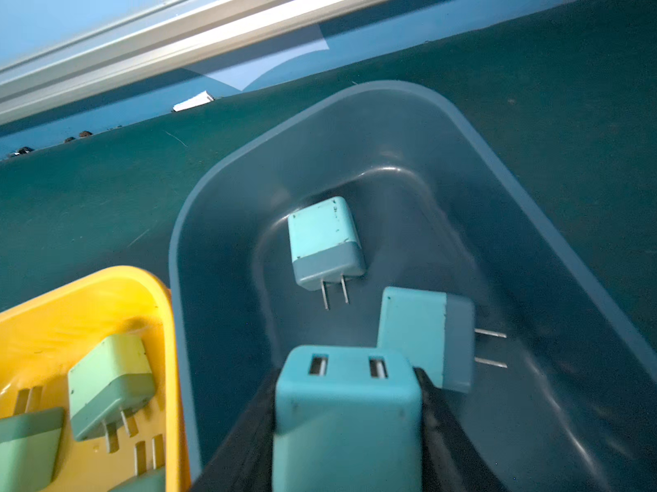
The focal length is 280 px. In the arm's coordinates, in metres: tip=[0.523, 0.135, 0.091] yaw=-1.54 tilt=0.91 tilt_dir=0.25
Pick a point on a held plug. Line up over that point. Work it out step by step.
Held plug: pixel (348, 396)
Going straight down, the gripper lands at: (350, 393)
Gap right in the picture ≈ 0.004 m
Gap up in the picture ≈ 0.002 m
Picture right, in the arm's axes = (cos(yaw), sin(yaw)) = (cos(-1.54), sin(-1.54)) = (0.031, -1.000)
Picture up, in the arm's axes = (-sin(yaw), cos(yaw)) = (1.000, 0.031)
Move = gap right × picture right + gap up × picture up = 0.004 × (0.031, -1.000) + 0.002 × (1.000, 0.031) = (0.002, -0.004) m
Goal = tip + move = (0.523, 0.135) + (0.002, -0.004) = (0.525, 0.131) m
Length of the move = √(0.002² + (-0.004)²) = 0.004 m
Lined up already (within 0.02 m)? 0.004 < 0.02, so yes
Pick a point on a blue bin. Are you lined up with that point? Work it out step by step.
Blue bin: pixel (497, 178)
Going straight down, the gripper lands at: (350, 393)
Gap right in the picture ≈ 0.061 m
Gap up in the picture ≈ 0.075 m
Picture right, in the arm's axes = (cos(yaw), sin(yaw)) = (cos(-1.54), sin(-1.54)) = (0.031, -1.000)
Picture up, in the arm's axes = (-sin(yaw), cos(yaw)) = (1.000, 0.031)
Move = gap right × picture right + gap up × picture up = 0.061 × (0.031, -1.000) + 0.075 × (1.000, 0.031) = (0.077, -0.059) m
Goal = tip + move = (0.523, 0.135) + (0.077, -0.059) = (0.600, 0.076) m
Length of the move = √(0.077² + (-0.059)²) = 0.097 m
Lined up (within 0.02 m)? 0.097 ≥ 0.02, so no
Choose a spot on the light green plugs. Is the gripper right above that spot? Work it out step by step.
Light green plugs: pixel (111, 383)
Going straight down, the gripper lands at: (350, 393)
Gap right in the picture ≈ -0.163 m
Gap up in the picture ≈ -0.004 m
Picture right, in the arm's axes = (cos(yaw), sin(yaw)) = (cos(-1.54), sin(-1.54)) = (0.031, -1.000)
Picture up, in the arm's axes = (-sin(yaw), cos(yaw)) = (1.000, 0.031)
Move = gap right × picture right + gap up × picture up = -0.163 × (0.031, -1.000) + (-0.004) × (1.000, 0.031) = (-0.009, 0.163) m
Goal = tip + move = (0.523, 0.135) + (-0.009, 0.163) = (0.514, 0.298) m
Length of the move = √((-0.009)² + 0.163²) = 0.163 m
Lined up (within 0.02 m)? 0.163 ≥ 0.02, so no
